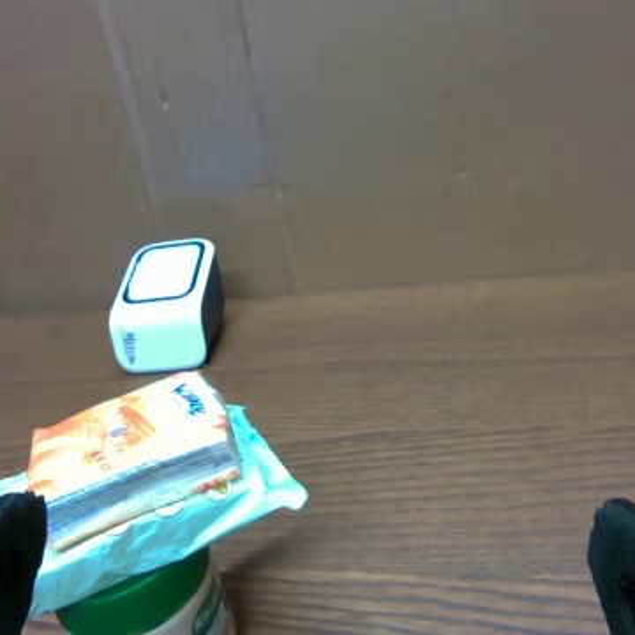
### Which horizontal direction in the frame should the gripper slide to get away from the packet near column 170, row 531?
right

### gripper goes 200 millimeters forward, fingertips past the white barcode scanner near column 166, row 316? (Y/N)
N

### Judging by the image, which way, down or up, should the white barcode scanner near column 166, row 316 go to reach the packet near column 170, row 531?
down

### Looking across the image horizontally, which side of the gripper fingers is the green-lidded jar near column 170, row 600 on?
left

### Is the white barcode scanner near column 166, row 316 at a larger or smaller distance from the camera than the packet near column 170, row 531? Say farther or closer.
farther

